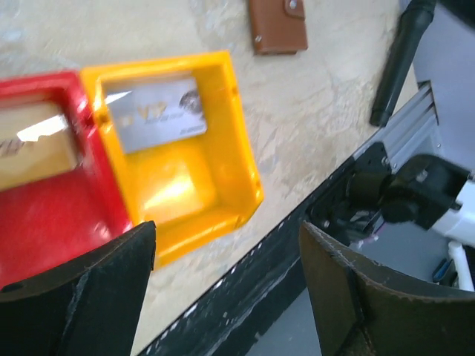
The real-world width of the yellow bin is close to 0.115 m.
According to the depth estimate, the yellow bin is 0.318 m from the camera.
